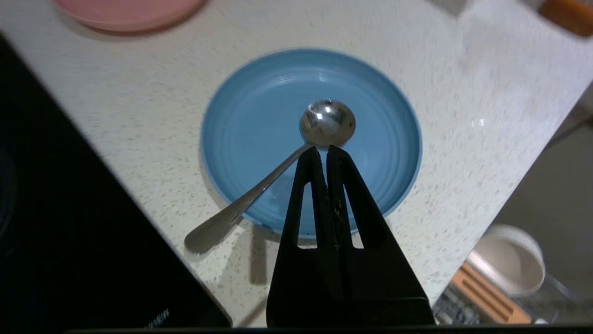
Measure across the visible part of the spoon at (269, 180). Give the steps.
Physical size ≈ 18.5 cm
Edge pixels: (198, 252), (345, 105)
Size in the image = √((345 − 198)² + (252 − 105)²) = 208 px
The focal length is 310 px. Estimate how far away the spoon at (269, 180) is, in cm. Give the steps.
Distance from the camera = focal length × physical size / size in the image = 310 × 18.5 / 208 = 27.6 cm
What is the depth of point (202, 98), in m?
0.308
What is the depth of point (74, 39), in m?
0.347
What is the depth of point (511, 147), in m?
0.295
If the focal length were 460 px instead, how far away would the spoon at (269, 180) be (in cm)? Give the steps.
Distance from the camera = focal length × physical size / size in the image = 460 × 18.5 / 208 = 40.9 cm
